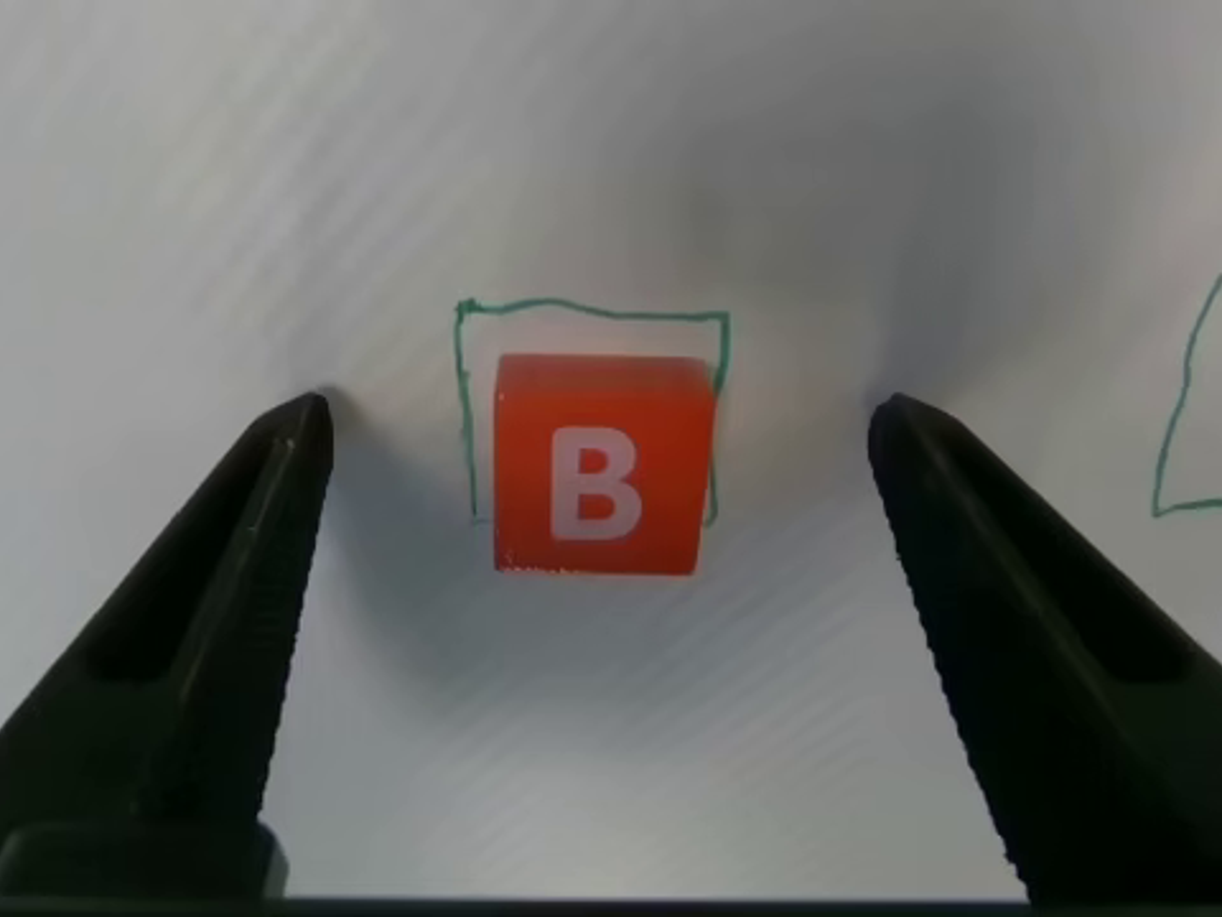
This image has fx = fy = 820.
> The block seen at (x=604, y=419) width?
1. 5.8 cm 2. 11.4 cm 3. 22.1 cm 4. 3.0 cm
4
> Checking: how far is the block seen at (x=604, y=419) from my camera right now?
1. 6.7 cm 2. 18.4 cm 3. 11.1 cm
3
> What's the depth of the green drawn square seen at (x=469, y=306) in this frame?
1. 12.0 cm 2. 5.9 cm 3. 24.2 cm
1
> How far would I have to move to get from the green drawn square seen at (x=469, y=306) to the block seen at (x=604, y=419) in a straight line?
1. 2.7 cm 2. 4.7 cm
1
